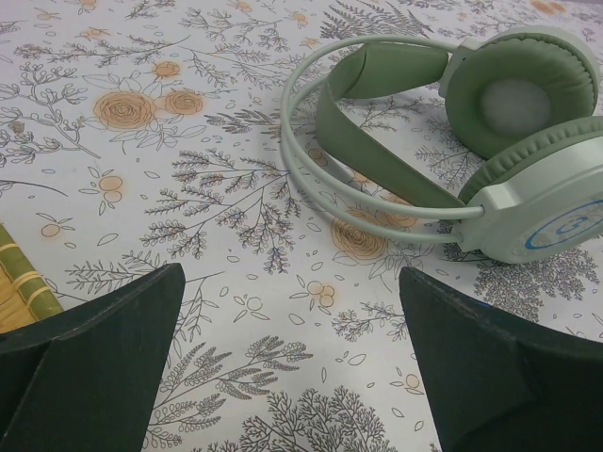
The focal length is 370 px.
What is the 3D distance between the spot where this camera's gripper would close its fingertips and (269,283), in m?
0.06

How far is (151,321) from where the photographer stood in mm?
118

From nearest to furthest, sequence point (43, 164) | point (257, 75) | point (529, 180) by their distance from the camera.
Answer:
point (529, 180) → point (43, 164) → point (257, 75)

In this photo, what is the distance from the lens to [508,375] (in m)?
0.07

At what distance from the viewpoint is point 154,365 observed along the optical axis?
121 millimetres

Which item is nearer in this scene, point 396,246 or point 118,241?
point 118,241

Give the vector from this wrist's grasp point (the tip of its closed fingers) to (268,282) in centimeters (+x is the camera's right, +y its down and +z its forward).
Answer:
(-1.3, 1.2, 6.0)

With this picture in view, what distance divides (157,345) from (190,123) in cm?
18.1

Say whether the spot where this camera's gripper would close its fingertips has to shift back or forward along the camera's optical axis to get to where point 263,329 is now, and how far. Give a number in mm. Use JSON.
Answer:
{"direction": "forward", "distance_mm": 45}

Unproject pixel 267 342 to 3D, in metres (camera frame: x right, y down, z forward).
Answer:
(-0.014, 0.058, 0.191)

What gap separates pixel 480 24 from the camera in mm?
472

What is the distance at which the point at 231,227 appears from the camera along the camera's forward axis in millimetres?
223

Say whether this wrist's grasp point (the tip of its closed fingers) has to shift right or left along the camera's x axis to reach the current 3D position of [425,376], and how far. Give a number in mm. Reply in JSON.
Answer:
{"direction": "right", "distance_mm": 45}

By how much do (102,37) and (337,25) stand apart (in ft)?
0.75

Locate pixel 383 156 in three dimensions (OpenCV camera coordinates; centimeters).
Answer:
(5.4, -4.4, 22.4)

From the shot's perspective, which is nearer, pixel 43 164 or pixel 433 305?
pixel 433 305

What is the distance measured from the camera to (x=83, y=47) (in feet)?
0.92

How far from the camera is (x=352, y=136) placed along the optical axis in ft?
0.76

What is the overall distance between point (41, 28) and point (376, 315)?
1.062 feet

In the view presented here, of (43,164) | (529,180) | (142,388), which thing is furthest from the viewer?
(43,164)

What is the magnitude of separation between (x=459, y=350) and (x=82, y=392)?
0.09m

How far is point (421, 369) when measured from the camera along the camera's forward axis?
0.13 metres

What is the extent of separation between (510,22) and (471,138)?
0.32 m

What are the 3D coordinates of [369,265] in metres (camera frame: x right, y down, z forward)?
(0.047, 0.022, 0.232)

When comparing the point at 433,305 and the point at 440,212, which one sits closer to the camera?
the point at 433,305

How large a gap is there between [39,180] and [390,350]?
0.730 feet

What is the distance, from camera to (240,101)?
0.942ft
